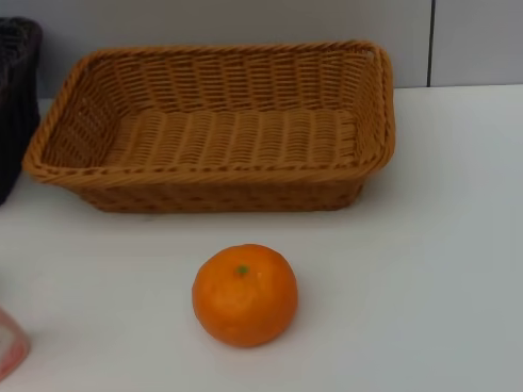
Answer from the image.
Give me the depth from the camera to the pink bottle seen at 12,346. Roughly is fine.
That's 18 inches.
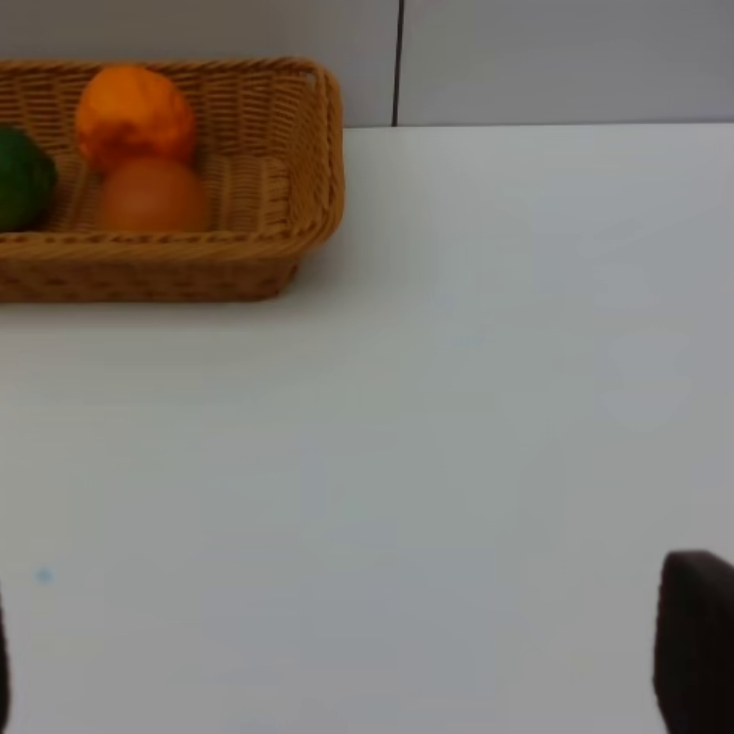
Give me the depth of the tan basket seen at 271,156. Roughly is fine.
That's 25 inches.
